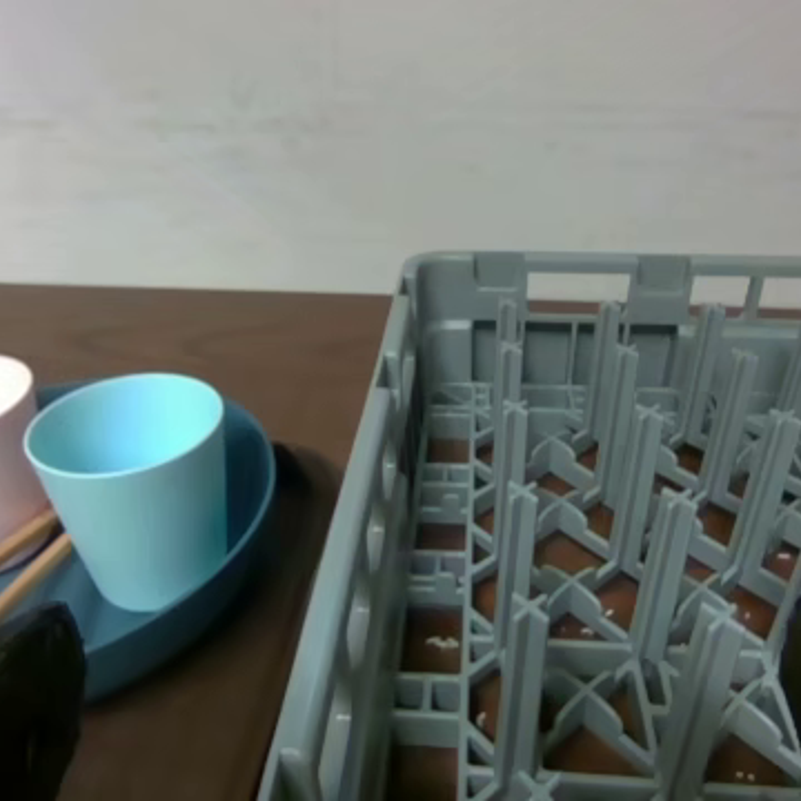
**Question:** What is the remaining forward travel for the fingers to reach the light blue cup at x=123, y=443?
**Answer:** Estimated 20.6 centimeters.

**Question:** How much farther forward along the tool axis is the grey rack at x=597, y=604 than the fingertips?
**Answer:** 16.1 centimeters or so.

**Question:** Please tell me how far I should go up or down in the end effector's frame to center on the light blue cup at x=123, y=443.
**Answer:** Move the gripper 7.9 centimeters down.

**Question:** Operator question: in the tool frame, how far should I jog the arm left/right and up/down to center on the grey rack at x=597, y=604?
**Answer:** Move 7.3 centimeters to the right and 12.8 centimeters down.

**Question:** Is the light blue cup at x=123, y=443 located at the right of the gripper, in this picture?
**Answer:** no

